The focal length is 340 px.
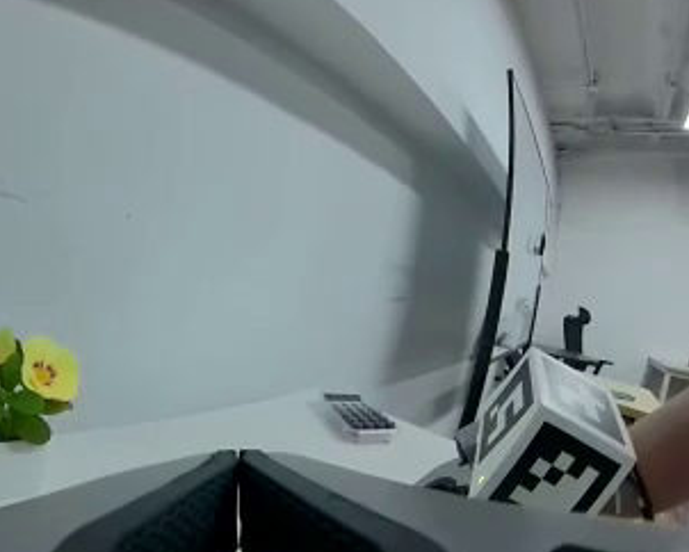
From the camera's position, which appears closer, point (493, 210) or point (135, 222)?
point (135, 222)

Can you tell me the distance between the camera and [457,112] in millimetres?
1083

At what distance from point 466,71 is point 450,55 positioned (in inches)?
6.82

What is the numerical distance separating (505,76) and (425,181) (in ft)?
3.511

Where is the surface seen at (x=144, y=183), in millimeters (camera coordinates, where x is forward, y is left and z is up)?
(455, 300, 148)

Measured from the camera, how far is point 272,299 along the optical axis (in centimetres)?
71.9

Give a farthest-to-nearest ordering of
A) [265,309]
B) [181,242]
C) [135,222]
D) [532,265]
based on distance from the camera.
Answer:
[532,265] > [265,309] > [181,242] > [135,222]

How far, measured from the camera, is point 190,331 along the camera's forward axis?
1.824ft

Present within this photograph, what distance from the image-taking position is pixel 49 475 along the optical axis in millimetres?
222

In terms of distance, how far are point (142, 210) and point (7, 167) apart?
0.208m

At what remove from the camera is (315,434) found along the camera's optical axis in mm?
519

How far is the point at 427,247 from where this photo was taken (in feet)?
4.514

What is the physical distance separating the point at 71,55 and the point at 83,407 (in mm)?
540

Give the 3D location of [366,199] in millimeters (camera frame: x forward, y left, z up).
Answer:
(977, -65, 213)

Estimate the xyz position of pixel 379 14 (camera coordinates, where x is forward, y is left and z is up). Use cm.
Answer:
(67.5, -11.1, 56.9)

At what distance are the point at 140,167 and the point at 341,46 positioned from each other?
52.3cm

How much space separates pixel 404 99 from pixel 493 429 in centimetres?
91.1

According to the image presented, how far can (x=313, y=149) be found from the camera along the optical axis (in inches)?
30.49

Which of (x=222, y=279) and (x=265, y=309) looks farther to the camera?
(x=265, y=309)

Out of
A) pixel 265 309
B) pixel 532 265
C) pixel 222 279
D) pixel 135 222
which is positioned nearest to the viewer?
pixel 135 222

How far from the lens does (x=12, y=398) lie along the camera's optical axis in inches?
6.31

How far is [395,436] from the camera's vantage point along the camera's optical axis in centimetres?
57.8

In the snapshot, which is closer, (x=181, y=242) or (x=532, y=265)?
(x=181, y=242)
